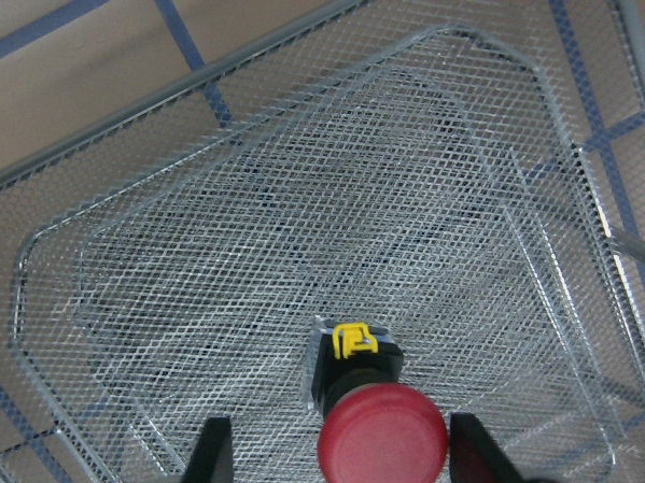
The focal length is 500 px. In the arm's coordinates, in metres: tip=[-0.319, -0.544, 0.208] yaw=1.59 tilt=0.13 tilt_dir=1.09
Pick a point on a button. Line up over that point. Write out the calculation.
Button: pixel (380, 435)
Going straight down, the gripper lands at: (339, 438)
Gap right in the image ≈ 0.013 m
Gap up in the image ≈ 0.002 m
Image right, in the arm's axes = (cos(yaw), sin(yaw)) = (cos(1.59), sin(1.59)) = (-0.019, 1.000)
Image up, in the arm's axes = (-sin(yaw), cos(yaw)) = (-1.000, -0.019)
Move = gap right × image right + gap up × image up = 0.013 × (-0.019, 1.000) + 0.002 × (-1.000, -0.019) = (-0.002, 0.013) m
Goal = tip + move = (-0.319, -0.544) + (-0.002, 0.013) = (-0.321, -0.531) m
Length of the move = √((-0.002)² + 0.013²) = 0.013 m
Lined up to begin with (within 0.02 m)? 0.013 < 0.02, so yes
